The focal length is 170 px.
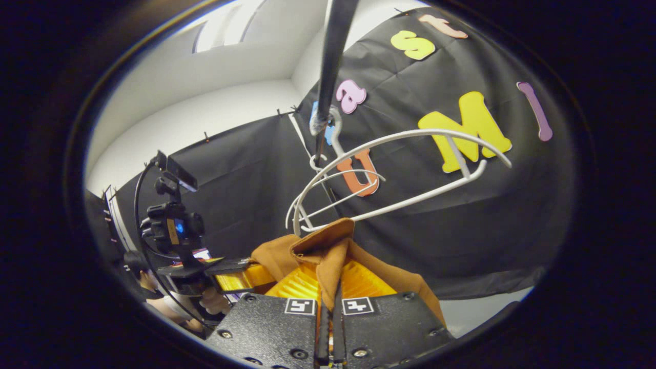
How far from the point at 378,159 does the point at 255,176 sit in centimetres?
86.9

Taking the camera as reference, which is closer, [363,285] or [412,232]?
[363,285]

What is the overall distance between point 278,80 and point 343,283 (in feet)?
9.126

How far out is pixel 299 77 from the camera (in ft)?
5.680

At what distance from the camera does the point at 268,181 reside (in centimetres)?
117.3

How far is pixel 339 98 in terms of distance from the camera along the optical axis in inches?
35.11

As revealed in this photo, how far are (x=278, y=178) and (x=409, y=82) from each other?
3.618ft

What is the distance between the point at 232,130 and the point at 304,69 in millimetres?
1383

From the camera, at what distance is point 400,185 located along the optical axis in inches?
29.27

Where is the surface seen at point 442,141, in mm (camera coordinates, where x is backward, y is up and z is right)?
(-524, 216, 455)

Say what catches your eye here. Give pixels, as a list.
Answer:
- white hanger (398, 136)
- brown garment (323, 246)

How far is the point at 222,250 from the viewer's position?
3.066ft

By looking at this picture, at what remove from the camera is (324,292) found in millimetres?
82

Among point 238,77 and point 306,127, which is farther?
point 238,77

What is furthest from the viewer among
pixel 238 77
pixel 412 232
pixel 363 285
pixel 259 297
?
pixel 238 77

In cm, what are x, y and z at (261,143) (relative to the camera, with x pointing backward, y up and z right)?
(-117.3, 40.2, -53.2)

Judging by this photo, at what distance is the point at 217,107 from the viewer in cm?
155.5

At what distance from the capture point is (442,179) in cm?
57.3
